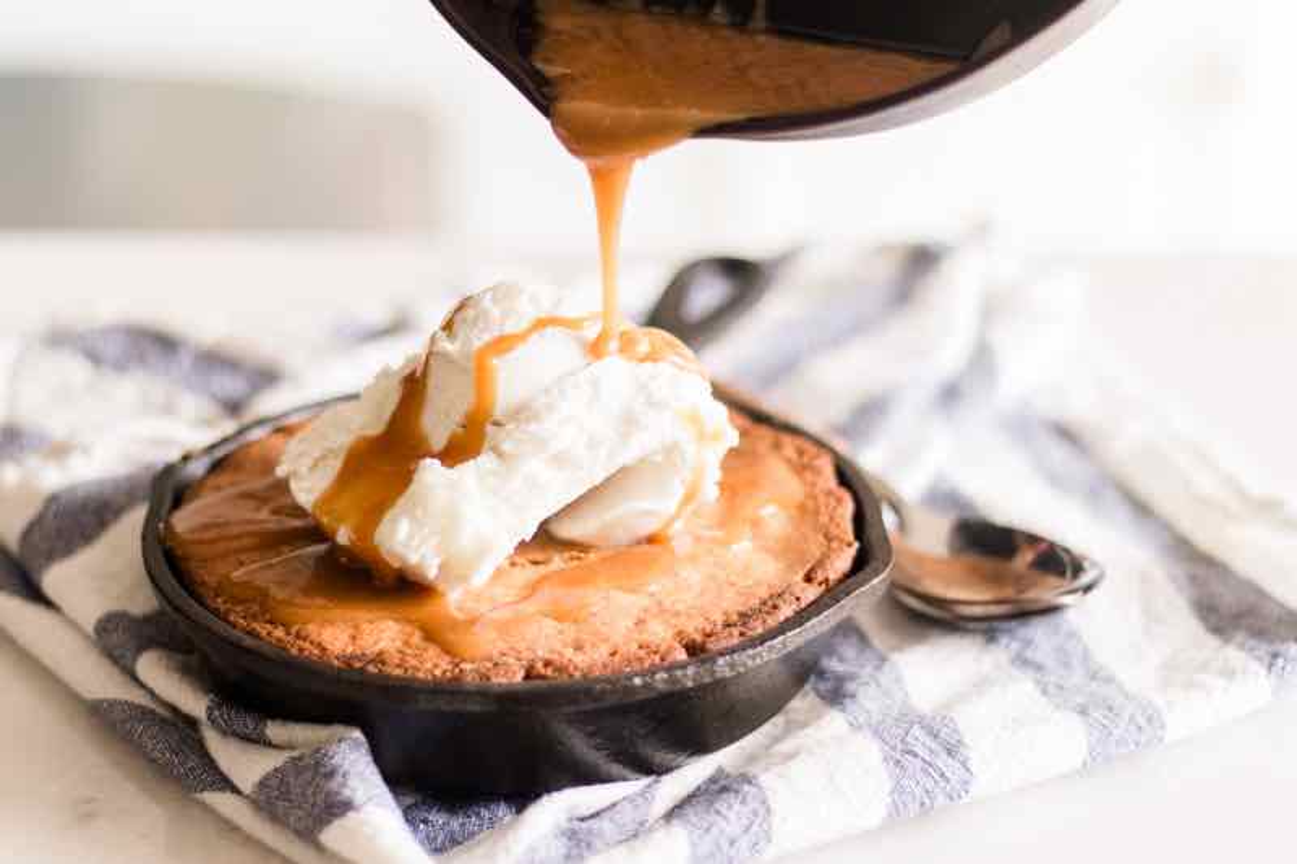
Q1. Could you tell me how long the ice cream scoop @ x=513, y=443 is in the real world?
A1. 10.1 cm

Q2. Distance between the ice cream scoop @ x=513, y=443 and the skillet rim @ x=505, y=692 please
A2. 6.8 cm

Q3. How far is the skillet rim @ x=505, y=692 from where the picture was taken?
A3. 55.1 cm

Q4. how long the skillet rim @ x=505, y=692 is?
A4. 15.6 cm

